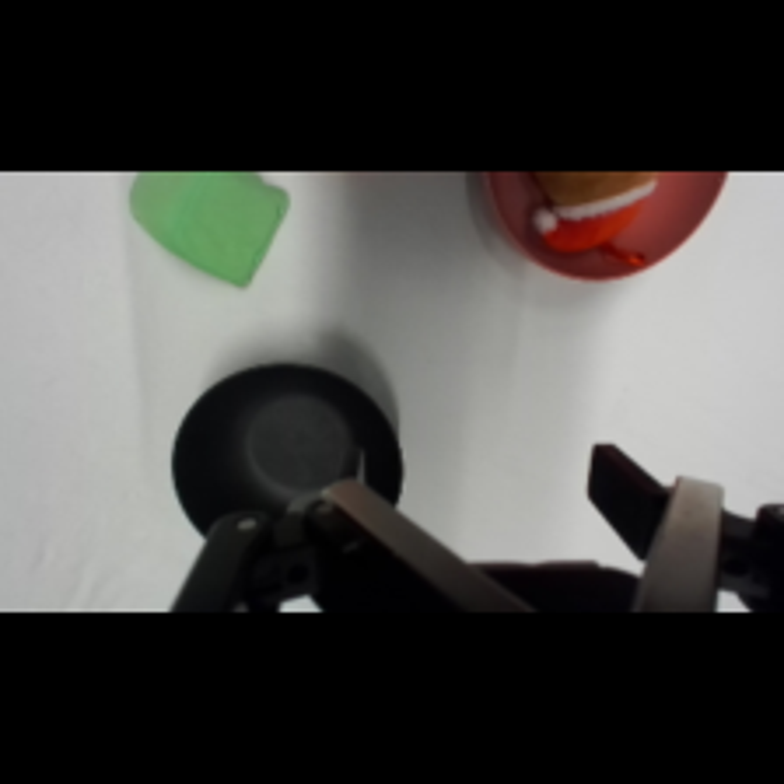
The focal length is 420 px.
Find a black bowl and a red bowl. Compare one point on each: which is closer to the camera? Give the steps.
Black bowl: pixel (264, 439), depth ~ 37.5 cm
Red bowl: pixel (680, 201), depth ~ 31.2 cm
Depths: 31.2 < 37.5
Closer to the camera: red bowl
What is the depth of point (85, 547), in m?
0.393
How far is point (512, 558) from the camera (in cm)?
43.3
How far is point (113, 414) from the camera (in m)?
0.365
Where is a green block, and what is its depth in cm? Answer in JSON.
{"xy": [225, 225], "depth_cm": 30.8}
